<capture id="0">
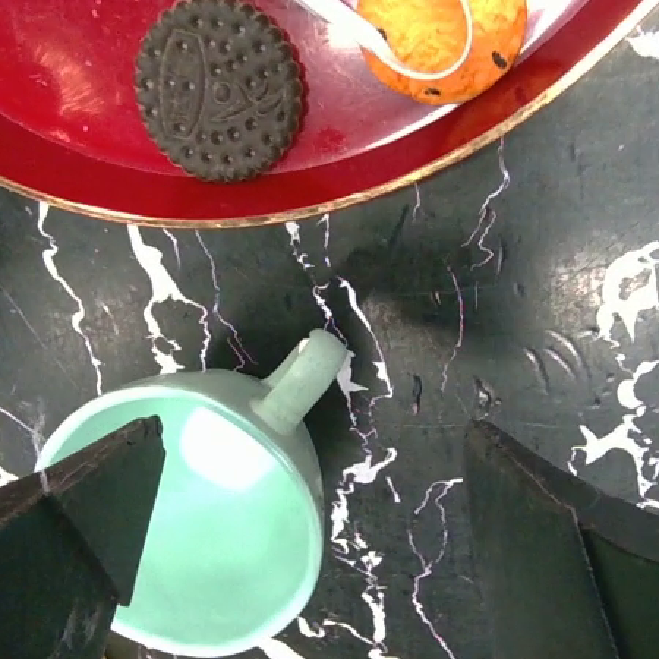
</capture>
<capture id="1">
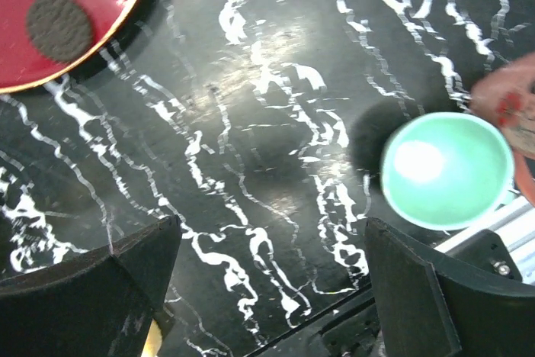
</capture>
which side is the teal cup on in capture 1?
right
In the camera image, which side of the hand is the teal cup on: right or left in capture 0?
left
